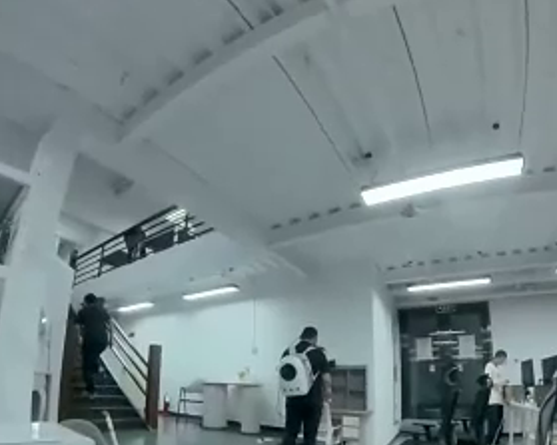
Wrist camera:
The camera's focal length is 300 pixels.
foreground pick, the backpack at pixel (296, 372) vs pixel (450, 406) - Pixel (450, 406)
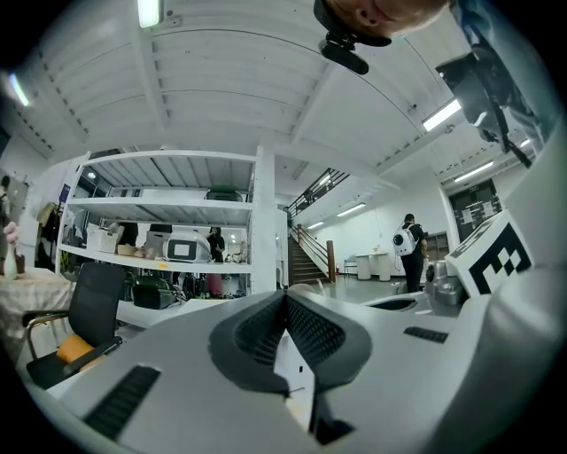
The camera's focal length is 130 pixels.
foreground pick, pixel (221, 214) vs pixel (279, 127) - Pixel (221, 214)
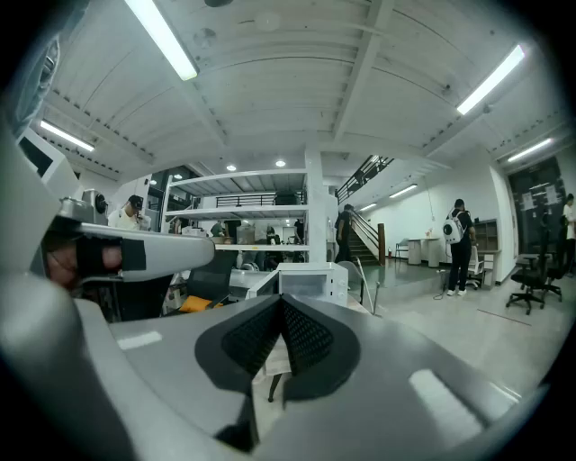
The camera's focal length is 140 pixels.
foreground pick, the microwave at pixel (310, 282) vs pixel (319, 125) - The microwave at pixel (310, 282)
